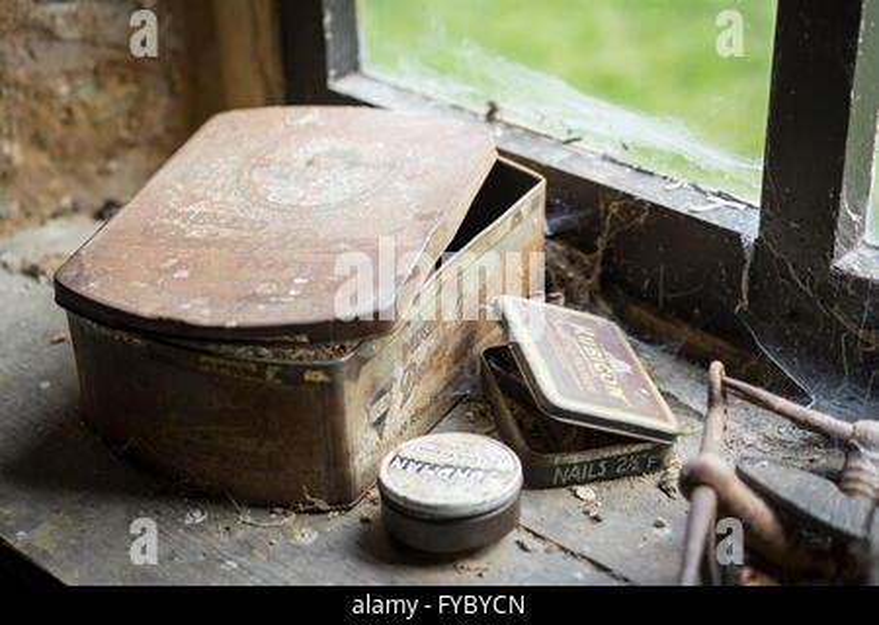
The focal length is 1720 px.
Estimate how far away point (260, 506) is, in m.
0.815
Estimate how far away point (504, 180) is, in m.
0.942
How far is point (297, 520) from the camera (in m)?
0.806
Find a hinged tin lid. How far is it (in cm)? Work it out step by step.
Location: (282, 225)
Edge pixels: (55, 295), (493, 163)
Span in pixels = √((493 - 55)² + (295 - 163)²) = 457 px
Physical span ≈ 22.6 cm
Distance = focal length · physical span / span in pixels = 1720 · 22.6 / 457 = 85.1 cm
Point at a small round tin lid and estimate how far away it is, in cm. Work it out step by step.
Location: (450, 475)
Edge pixels: (379, 479), (520, 473)
Span in pixels = √((520 - 379)² + (479 - 473)²) = 141 px
Physical span ≈ 6.4 cm
Distance = focal length · physical span / span in pixels = 1720 · 6.4 / 141 = 78.1 cm
